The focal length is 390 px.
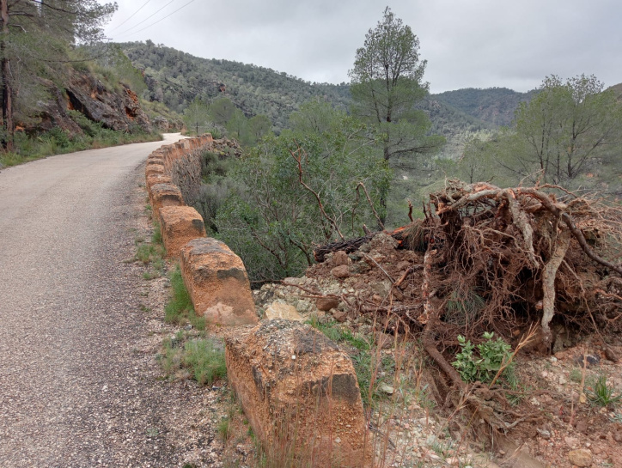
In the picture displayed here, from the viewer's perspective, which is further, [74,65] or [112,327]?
[74,65]

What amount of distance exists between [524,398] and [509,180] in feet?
42.1

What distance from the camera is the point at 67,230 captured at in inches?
219

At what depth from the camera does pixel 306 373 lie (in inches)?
74.5

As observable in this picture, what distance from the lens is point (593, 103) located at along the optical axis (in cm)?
1257

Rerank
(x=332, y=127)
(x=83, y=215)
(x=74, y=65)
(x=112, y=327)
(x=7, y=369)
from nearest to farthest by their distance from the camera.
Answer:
(x=7, y=369)
(x=112, y=327)
(x=83, y=215)
(x=332, y=127)
(x=74, y=65)

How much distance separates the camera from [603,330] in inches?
141

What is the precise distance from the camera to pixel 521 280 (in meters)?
3.59

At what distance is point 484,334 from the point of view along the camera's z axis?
10.0 feet

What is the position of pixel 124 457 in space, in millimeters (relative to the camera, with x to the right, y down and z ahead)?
(-955, 1141, 1981)

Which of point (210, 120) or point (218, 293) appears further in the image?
point (210, 120)

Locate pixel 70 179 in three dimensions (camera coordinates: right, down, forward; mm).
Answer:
(-5540, -1264, 8914)

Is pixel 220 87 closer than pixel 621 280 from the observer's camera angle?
No

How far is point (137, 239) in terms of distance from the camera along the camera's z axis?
5227 millimetres

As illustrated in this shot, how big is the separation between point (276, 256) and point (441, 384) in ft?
14.0

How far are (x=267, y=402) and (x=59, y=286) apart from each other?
10.3 feet

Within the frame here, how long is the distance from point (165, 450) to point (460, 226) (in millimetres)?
3084

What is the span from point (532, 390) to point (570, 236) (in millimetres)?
1340

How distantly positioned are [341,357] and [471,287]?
201 cm

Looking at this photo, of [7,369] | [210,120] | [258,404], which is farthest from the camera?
[210,120]

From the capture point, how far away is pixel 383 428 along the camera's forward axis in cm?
239

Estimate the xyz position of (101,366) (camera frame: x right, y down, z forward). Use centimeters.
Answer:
(-147, 93, 272)

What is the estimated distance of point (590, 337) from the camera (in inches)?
140
